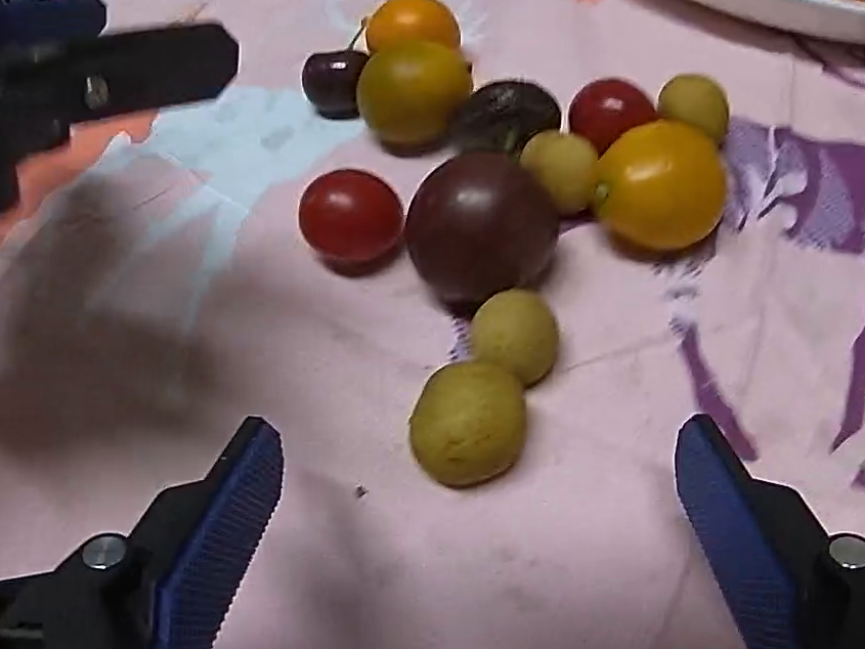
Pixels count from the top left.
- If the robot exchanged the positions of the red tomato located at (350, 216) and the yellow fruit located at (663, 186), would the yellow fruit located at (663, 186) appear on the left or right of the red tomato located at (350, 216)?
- Left
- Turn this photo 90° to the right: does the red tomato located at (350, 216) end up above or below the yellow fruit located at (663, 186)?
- Above
